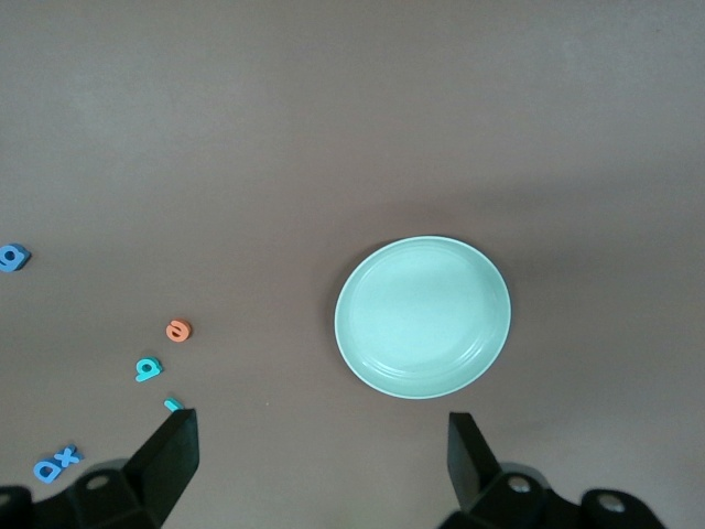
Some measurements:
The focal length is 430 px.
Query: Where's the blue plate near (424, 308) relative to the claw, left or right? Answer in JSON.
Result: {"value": "right"}
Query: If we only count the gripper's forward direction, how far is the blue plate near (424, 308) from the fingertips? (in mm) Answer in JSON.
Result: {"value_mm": 329}
